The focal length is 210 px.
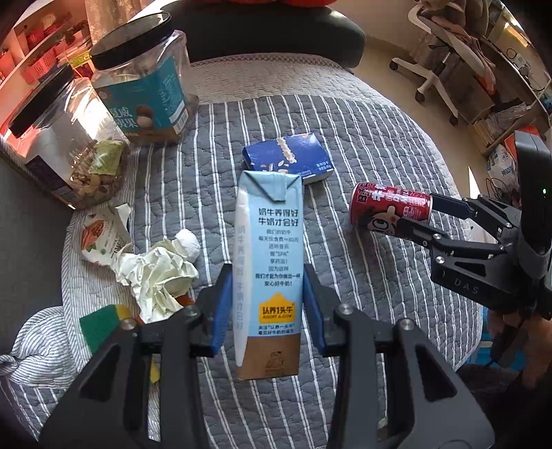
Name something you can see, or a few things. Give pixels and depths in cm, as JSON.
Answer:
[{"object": "can", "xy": [390, 206], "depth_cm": 18.6}, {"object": "tall light-blue milk carton", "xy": [269, 242], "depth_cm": 11.0}, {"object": "torn snack wrapper", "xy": [100, 238], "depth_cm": 18.4}, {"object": "blue biscuit box", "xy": [288, 162], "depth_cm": 22.7}, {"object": "striped grey quilt", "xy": [362, 138], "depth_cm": 28.3}]

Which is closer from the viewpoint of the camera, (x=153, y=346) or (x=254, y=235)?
(x=153, y=346)

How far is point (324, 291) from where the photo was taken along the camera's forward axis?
0.304ft

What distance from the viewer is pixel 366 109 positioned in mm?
301

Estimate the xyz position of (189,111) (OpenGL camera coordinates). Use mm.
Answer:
(-100, 137, -238)

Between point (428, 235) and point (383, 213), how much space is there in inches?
2.23

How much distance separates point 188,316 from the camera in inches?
2.89

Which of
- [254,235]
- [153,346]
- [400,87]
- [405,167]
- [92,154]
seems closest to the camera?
[153,346]

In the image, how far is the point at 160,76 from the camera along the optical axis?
151 mm

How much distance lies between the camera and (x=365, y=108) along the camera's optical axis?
0.301 meters

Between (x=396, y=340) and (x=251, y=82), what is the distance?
14.19 inches

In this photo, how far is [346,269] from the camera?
0.218 m

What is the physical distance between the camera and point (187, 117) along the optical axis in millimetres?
237

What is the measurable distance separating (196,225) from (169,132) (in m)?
0.116

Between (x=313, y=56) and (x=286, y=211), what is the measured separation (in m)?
0.413

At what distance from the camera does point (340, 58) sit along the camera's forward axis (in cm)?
35.9

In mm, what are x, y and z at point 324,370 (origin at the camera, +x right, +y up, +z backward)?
(62, -163, -176)
